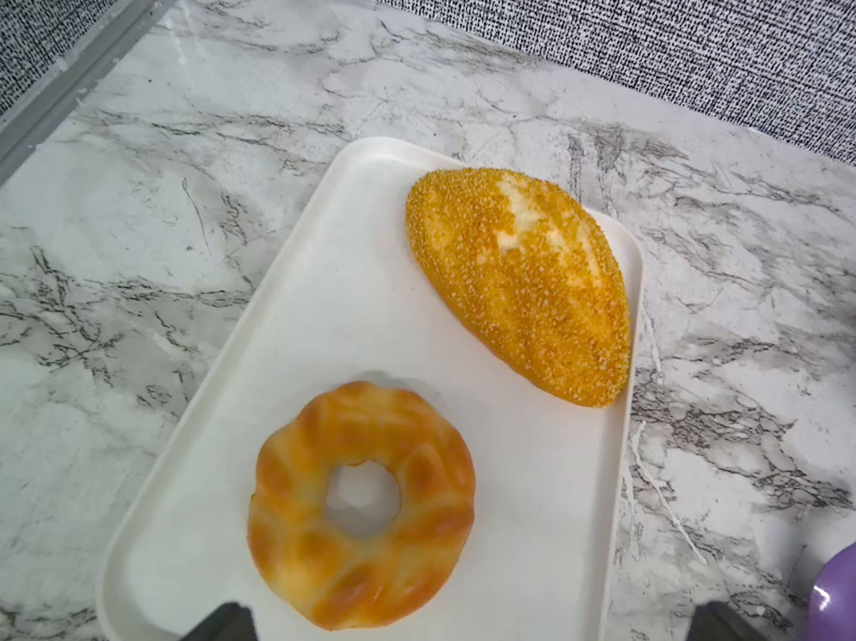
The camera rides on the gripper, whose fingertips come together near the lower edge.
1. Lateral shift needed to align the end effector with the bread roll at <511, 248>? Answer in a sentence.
With respect to the gripper tips, the lateral displacement of the bread roll at <511, 248> is 2.5 centimeters right.
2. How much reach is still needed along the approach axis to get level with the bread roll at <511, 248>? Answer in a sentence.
The axial distance from the jaws to the bread roll at <511, 248> is 17.7 centimeters.
